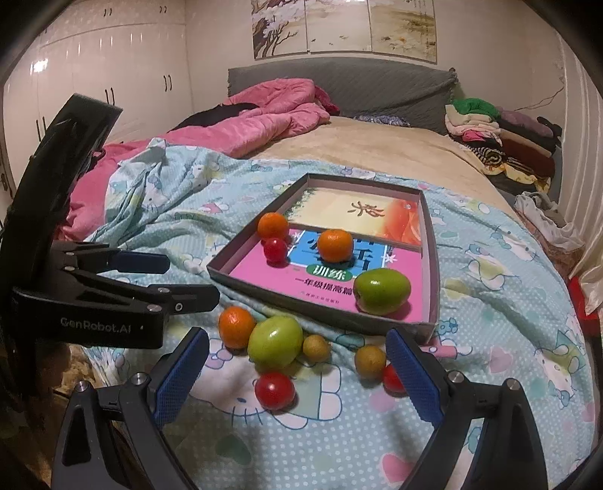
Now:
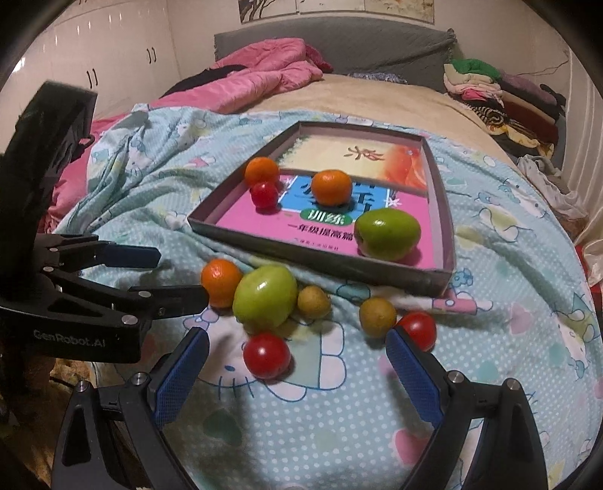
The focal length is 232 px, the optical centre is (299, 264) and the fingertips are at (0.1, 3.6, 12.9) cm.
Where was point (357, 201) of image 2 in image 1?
[357, 257]
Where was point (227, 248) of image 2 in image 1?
[242, 297]
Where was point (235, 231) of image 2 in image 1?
[250, 284]
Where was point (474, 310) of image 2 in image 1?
[454, 355]
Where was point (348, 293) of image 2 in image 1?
[345, 341]
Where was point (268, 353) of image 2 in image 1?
[276, 388]
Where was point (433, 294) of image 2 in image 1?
[419, 342]
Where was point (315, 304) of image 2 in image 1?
[317, 350]
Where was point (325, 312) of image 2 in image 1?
[325, 357]
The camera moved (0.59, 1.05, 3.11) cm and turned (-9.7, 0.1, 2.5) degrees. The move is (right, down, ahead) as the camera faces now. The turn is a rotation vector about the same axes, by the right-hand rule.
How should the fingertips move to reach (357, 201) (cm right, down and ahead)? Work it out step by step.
Same point in image 1: (357, 257)
Lens distortion: too large to triangulate
Estimated depth ≈ 23.4 cm
Right of the camera ≈ 6.1 cm
Down from the camera ≈ -6.7 cm
Offset = (right, down, depth) - fingertips = (6.1, -6.7, 23.4) - (0.1, 3.6, 12.9) = (6.0, -10.3, 10.5) cm
Would closing now pinch that exact spot? no
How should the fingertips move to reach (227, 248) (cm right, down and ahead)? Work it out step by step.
Same point in image 1: (242, 297)
Lens distortion: small
Without the rotation = (242, 297) rotated by (9.7, -0.1, -2.5) degrees = (243, 260)
Disparity in x = 243 - 227 = 16 px
Pixels from centre = 243 - 299 = -56 px
Depth = (focal length · move right - pixels from centre · move ahead) / disparity = (232 · 0.59 - (-56) · 3.11) / 16 = (136.88 - (-174.16)) / 16 = 311.04 / 16 = 19.4 cm
Right of the camera ≈ -6.3 cm
Down from the camera ≈ -1.4 cm
Offset = (right, down, depth) - fingertips = (-6.3, -1.4, 19.4) - (0.1, 3.6, 12.9) = (-6.4, -5.0, 6.5) cm
Would closing now pinch that exact spot? no
